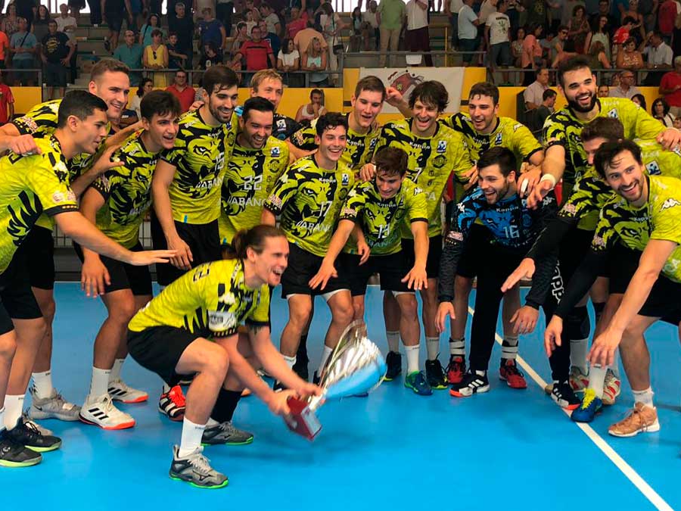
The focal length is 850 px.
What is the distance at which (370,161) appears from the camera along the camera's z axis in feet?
23.4

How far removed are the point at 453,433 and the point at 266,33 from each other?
12745 mm

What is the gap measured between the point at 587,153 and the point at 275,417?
300cm

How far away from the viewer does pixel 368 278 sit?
7102mm

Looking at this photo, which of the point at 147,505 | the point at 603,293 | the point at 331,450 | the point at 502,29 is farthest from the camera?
the point at 502,29

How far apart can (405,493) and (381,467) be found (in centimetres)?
42

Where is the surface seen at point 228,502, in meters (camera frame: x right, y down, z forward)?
(-0.62, 1.38, 4.76)

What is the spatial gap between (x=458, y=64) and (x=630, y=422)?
1209 centimetres

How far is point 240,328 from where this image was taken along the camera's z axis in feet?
17.8

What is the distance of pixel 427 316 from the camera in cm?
710

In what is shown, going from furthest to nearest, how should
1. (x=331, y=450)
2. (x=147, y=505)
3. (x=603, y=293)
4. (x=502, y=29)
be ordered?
(x=502, y=29), (x=603, y=293), (x=331, y=450), (x=147, y=505)

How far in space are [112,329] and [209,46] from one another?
11.8 metres

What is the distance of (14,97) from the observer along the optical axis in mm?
16590

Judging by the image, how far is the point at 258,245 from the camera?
16.3ft

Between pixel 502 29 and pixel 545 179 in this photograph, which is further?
pixel 502 29

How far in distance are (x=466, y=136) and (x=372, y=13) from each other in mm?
11297

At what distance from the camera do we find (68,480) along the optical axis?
5.06 meters

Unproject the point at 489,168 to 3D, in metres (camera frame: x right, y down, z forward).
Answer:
(1.10, -0.64, 6.25)

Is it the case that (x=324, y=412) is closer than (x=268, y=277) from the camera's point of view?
No

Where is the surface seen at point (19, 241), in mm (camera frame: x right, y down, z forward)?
(-1982, -84, 5280)

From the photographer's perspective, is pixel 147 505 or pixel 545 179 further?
pixel 545 179

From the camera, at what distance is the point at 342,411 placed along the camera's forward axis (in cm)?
643

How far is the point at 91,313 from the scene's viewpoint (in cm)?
1002
